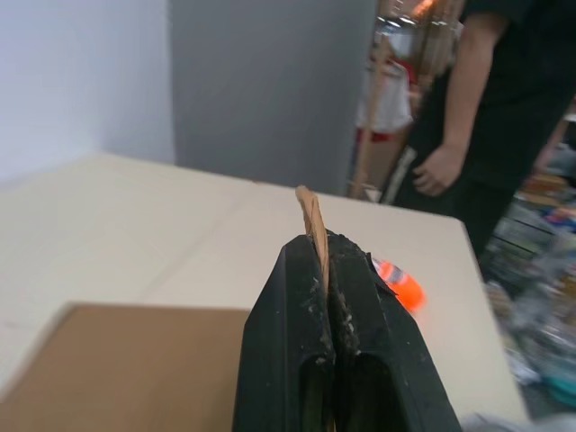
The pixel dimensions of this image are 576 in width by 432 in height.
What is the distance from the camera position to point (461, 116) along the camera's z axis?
0.783 meters

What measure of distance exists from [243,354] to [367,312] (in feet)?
0.074

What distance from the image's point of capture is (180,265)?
438 mm

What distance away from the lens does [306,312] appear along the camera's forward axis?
61mm

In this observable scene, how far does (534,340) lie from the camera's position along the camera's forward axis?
1123mm

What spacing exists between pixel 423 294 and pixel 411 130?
0.591 meters

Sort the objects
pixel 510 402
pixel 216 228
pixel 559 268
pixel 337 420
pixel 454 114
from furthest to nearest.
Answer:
pixel 559 268, pixel 454 114, pixel 216 228, pixel 510 402, pixel 337 420

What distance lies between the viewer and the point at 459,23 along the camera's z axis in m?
0.751

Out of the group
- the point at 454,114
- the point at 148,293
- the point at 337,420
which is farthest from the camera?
the point at 454,114

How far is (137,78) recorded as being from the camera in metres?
0.810

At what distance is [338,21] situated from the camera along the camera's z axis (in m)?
0.871

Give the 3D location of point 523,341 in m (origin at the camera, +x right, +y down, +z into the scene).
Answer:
(0.760, 0.402, 1.134)

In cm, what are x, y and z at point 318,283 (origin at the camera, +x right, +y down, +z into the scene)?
(0.6, 1.2, 6.7)

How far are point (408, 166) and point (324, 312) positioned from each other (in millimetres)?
886

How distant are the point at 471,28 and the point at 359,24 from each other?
0.271m

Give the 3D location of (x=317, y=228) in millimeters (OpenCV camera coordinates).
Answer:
(7, 3, 82)

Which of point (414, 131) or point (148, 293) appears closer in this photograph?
point (148, 293)

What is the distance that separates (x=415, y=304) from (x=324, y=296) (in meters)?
0.362

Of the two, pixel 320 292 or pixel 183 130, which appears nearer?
pixel 320 292

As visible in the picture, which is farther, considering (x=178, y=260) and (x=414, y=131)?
(x=414, y=131)

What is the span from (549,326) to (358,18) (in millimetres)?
1125

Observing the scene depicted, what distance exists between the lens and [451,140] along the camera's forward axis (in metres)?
0.797

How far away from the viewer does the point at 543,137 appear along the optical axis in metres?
0.838
